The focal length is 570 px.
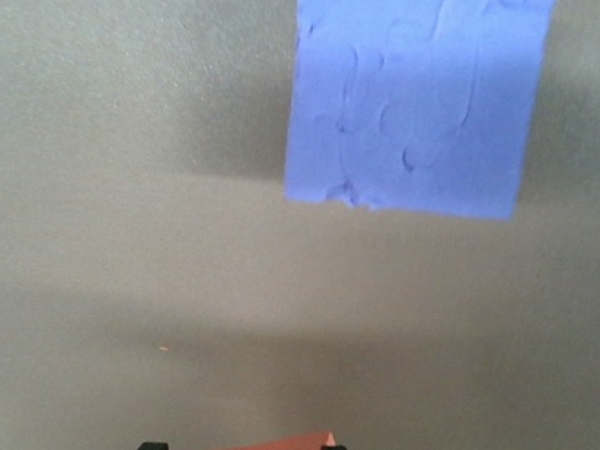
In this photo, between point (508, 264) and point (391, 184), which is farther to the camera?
point (508, 264)

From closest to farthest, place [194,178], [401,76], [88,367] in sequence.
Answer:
[401,76] < [194,178] < [88,367]

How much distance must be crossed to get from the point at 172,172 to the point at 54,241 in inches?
2.22

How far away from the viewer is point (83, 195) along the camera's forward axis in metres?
0.216

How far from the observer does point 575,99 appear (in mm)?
201

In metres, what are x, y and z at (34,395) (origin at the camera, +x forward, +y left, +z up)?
(0.237, 0.117, -0.075)

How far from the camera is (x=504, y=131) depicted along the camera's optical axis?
148 millimetres

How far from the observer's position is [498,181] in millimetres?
150

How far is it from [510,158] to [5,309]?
0.659ft

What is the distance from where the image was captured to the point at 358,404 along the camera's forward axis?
231 mm

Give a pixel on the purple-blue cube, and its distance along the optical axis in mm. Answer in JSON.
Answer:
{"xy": [420, 88], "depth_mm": 146}

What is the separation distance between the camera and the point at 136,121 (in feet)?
0.683

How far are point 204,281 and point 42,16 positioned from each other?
0.363ft

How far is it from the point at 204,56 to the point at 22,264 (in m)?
0.110

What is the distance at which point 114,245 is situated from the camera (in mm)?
219

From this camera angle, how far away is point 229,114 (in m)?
0.206

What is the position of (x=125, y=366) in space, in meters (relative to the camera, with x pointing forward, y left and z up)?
(0.232, 0.074, -0.060)

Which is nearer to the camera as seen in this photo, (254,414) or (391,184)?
(391,184)
